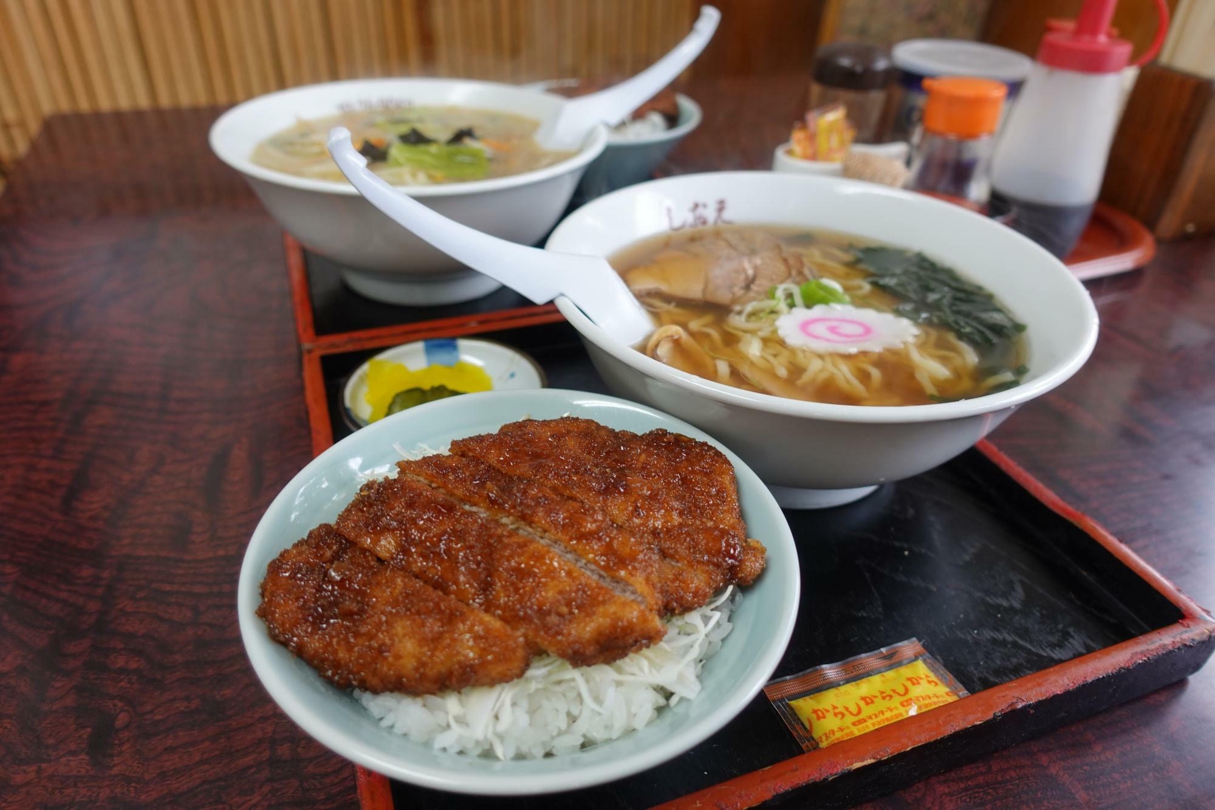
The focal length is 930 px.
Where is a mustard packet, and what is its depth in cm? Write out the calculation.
Location: (860, 692)
Edge pixels: (777, 711), (950, 675)
Size in the image = sqrt((950 - 777)**2 + (711 - 675)**2) = 177 px
Real size ~ 5.7 cm
Depth = focal length * real size / size in the image = 930 * 5.7 / 177 = 29.9 cm
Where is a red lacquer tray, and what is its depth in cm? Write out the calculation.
Location: (839, 569)
Edge pixels: (307, 409), (1189, 671)
Size in the image = sqrt((1189 - 307)**2 + (671 - 409)**2) = 920 px
Real size ~ 32.4 cm
Depth = focal length * real size / size in the image = 930 * 32.4 / 920 = 32.8 cm
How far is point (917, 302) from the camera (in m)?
0.43
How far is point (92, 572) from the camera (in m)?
0.34
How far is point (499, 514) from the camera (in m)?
0.28
